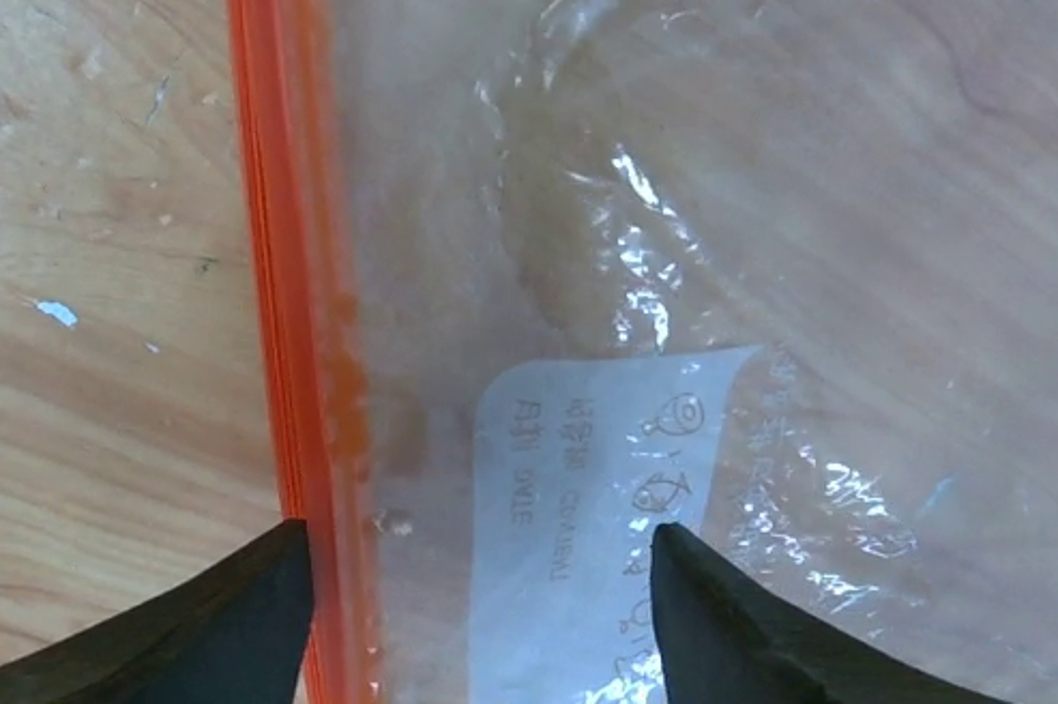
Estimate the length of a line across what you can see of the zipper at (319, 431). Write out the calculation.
True span ≈ 1.7 cm
Edge pixels: (274, 436), (366, 426)
Span in pixels = √((366 - 274)² + (436 - 426)²) = 93 px
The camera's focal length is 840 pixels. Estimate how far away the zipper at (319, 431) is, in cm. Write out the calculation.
Depth = focal length · true span / span in pixels = 840 · 1.7 / 93 = 15.4 cm
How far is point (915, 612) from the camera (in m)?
0.22
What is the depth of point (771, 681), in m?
0.08
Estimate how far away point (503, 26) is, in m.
0.13
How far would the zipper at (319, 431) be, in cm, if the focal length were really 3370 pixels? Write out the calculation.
Depth = focal length · true span / span in pixels = 3370 · 1.7 / 93 = 61.6 cm
